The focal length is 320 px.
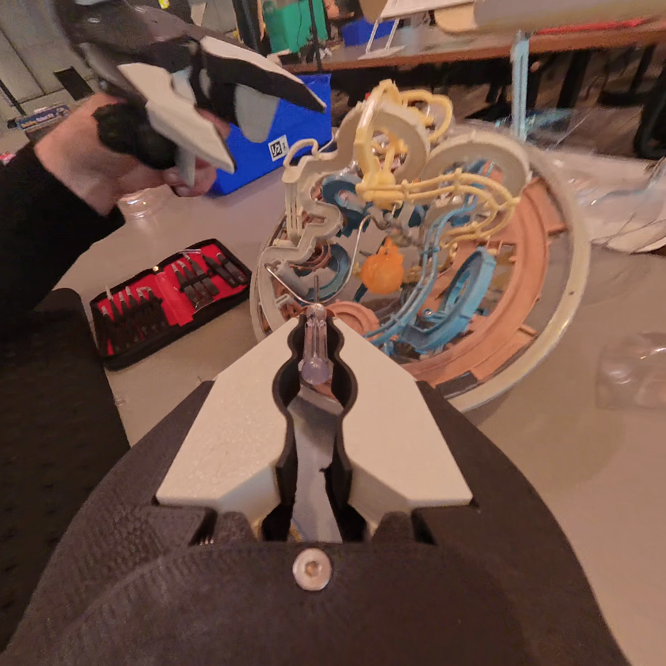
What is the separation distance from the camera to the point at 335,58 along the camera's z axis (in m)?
2.04

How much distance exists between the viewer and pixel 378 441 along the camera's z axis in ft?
0.24

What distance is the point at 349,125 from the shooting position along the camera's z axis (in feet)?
0.53

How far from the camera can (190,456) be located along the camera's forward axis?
6.8cm

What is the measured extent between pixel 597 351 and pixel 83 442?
0.39 meters

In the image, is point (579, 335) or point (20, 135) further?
point (20, 135)

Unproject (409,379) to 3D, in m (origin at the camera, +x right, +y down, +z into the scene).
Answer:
(0.023, 0.014, 0.096)

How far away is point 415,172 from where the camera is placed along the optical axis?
161 millimetres

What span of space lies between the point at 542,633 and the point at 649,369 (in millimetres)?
254

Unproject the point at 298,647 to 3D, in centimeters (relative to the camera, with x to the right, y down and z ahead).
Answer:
(-0.5, 4.1, 3.9)

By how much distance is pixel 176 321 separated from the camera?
340 mm

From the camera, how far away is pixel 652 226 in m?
0.31

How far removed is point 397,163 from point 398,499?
159mm

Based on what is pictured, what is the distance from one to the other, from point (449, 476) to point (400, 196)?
129 mm

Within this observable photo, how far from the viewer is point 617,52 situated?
2.83 metres

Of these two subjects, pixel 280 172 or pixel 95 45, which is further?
pixel 280 172

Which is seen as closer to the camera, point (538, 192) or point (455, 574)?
point (455, 574)
